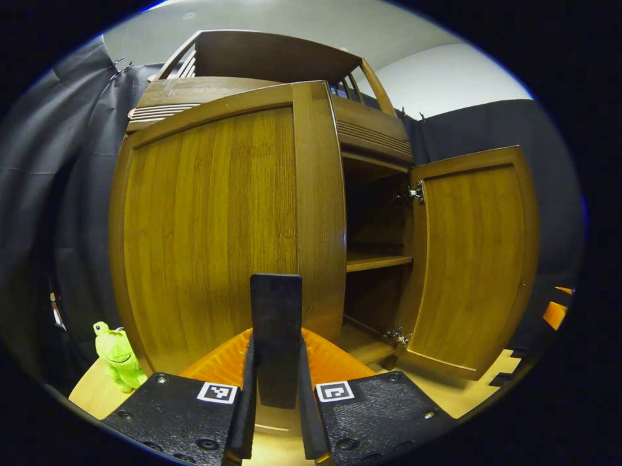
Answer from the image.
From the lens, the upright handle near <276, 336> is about 4 in away.
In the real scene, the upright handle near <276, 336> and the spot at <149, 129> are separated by 11 in, point to point.
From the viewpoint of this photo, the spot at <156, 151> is 6 in away.
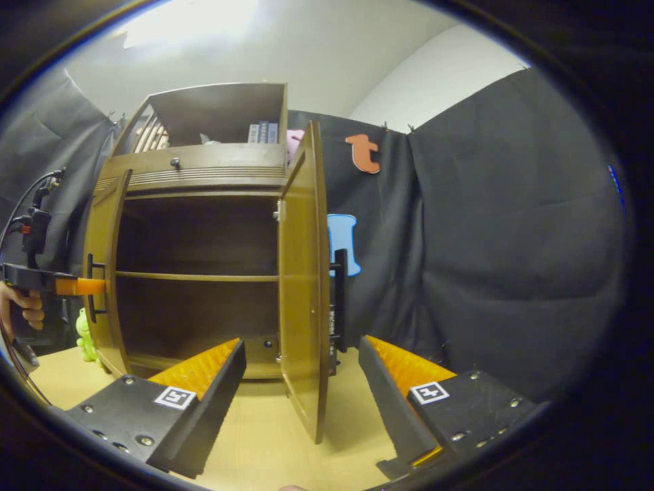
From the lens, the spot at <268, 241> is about 29 in away.
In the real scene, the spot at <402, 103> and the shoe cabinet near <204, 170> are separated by 64 in, point to point.
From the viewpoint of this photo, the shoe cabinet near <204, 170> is 17 in away.
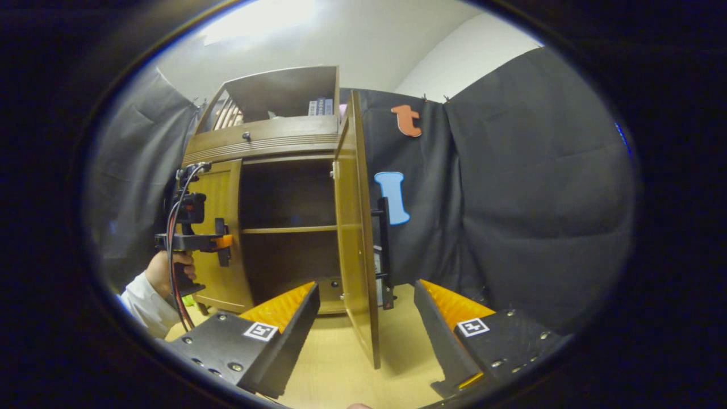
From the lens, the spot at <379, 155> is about 35 in away.
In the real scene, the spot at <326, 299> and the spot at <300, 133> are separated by 24 in, point to point.
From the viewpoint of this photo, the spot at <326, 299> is 22 in away.
